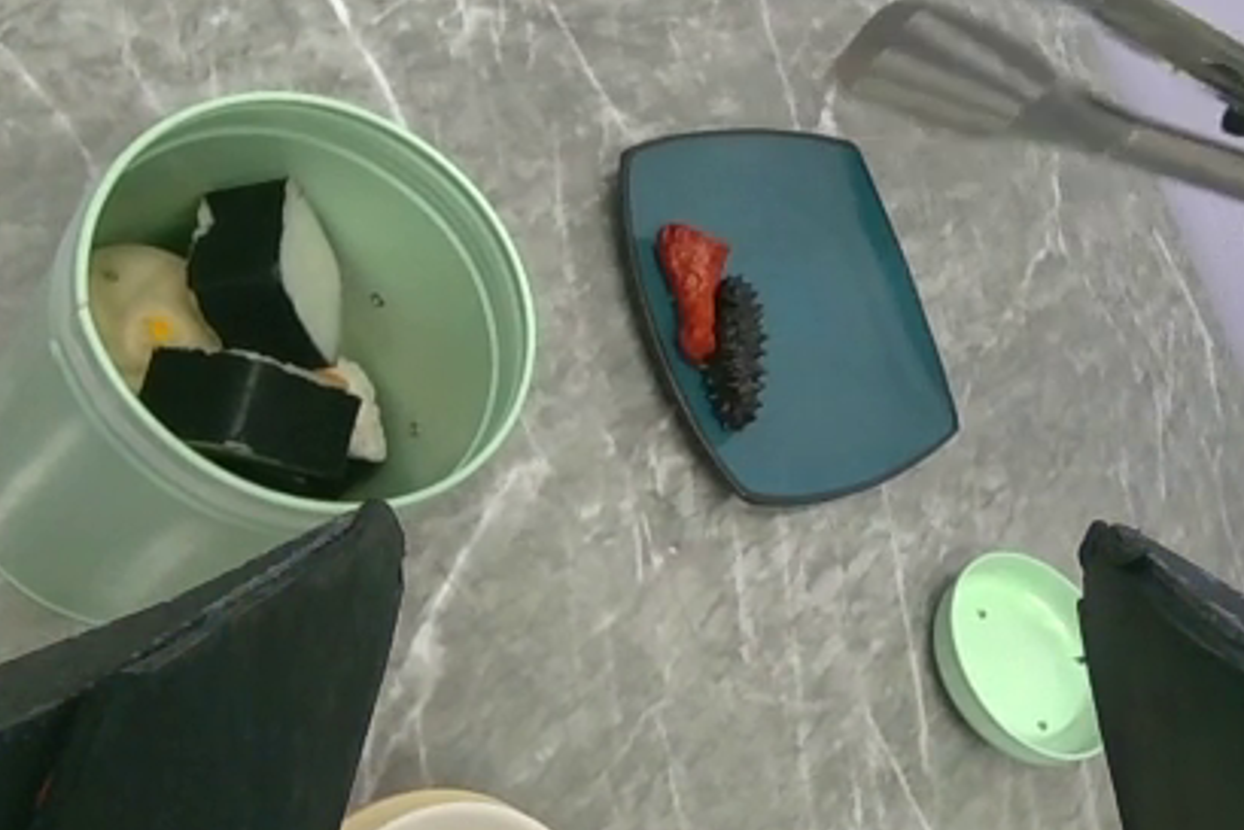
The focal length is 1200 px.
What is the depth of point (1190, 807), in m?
0.11
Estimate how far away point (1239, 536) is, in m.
0.85
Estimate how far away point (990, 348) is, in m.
0.71
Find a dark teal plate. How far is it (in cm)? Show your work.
Position in the image: (859, 402)
Edge pixels: (714, 131), (846, 494)
Apparent span = sqrt((846 - 714)^2 + (494 - 131)^2) = 386 px
Real span ≈ 18.7 cm
Distance = focal length * real span / apparent span = 1200 * 18.7 / 386 = 58.1 cm
